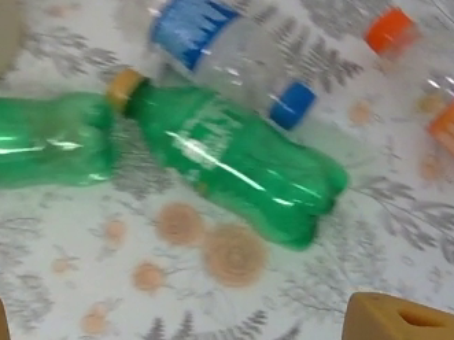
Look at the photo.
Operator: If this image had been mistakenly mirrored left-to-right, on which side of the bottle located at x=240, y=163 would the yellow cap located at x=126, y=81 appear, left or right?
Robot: right
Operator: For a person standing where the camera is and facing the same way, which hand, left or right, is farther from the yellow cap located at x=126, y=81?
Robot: right
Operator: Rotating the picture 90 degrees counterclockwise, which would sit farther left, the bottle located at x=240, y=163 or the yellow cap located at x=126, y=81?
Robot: the yellow cap
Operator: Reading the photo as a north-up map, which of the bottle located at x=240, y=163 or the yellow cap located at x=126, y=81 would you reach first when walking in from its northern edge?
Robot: the yellow cap
